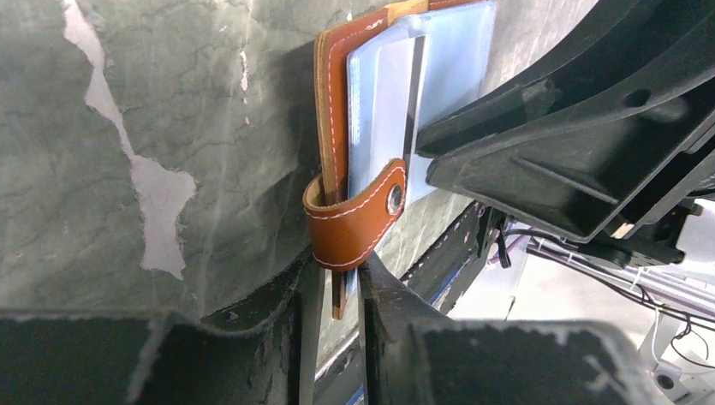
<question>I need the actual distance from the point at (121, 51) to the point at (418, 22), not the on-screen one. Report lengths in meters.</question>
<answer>Roughly 0.100 m in a straight line.</answer>
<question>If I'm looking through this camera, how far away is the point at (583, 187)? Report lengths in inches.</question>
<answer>Close to 6.1 in.</answer>
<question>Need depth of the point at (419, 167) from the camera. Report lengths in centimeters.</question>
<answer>About 18.5 cm from the camera.</answer>
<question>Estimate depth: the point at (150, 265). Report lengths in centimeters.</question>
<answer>10.0 cm, roughly.</answer>
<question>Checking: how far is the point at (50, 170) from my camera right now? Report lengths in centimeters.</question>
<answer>Depth: 7.5 cm.</answer>
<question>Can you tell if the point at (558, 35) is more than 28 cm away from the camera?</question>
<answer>Yes</answer>
